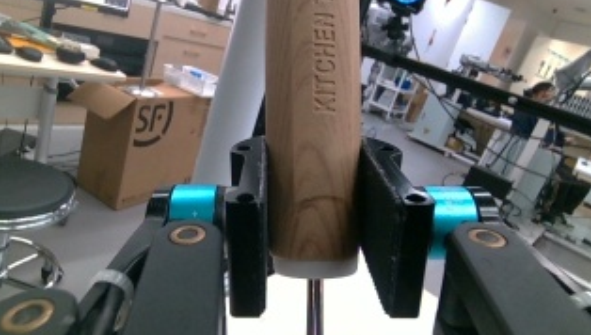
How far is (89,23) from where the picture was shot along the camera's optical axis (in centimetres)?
209.0

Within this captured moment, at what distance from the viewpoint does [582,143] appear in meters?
3.277

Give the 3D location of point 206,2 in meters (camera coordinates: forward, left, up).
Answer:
(3.216, 0.724, 1.329)

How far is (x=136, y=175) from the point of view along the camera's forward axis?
5.881ft

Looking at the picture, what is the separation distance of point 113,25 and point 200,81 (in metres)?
0.737

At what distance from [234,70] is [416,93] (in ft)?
18.718

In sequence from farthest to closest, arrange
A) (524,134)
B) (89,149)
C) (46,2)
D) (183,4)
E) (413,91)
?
(413,91) > (524,134) > (183,4) > (89,149) > (46,2)

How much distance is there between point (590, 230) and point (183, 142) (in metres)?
3.449

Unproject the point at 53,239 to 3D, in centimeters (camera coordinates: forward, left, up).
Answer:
(145.2, 88.8, -26.6)

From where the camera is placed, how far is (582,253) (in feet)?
10.956

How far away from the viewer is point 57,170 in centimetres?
111.2

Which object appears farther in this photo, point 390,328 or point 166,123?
point 166,123

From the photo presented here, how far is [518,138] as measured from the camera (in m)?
3.266

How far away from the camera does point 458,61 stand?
5.273 meters

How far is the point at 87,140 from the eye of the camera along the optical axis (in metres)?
1.740

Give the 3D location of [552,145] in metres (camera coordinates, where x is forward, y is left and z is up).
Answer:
(3.162, -1.927, 0.165)

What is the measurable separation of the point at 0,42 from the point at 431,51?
16.265 feet

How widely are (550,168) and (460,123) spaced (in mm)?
2059

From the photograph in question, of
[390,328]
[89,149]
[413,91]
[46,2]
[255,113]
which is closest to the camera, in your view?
[255,113]

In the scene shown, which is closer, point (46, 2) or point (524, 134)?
point (46, 2)

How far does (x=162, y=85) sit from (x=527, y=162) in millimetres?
2697

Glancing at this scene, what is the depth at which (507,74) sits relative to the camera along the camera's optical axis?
506.4 cm

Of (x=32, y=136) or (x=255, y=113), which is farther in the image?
(x=32, y=136)
